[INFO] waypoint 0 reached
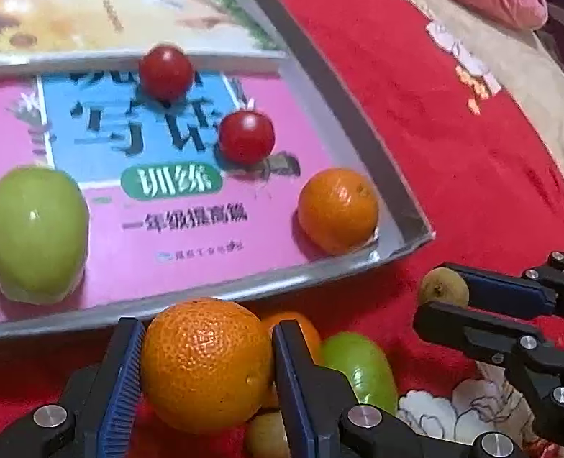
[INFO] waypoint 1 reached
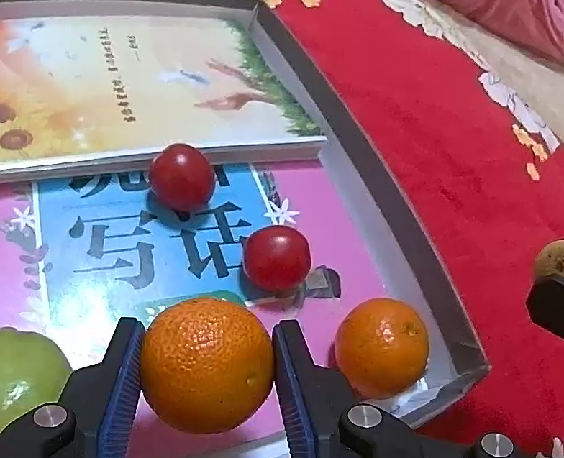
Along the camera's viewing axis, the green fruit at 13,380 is 4.0 inches out.
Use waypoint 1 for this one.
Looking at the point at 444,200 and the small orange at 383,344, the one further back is the point at 444,200.
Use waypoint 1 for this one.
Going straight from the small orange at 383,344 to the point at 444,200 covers 6.3 inches.
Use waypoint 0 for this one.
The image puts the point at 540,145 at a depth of 17.0 inches.
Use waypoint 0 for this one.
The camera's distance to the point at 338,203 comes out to 8.1 inches.
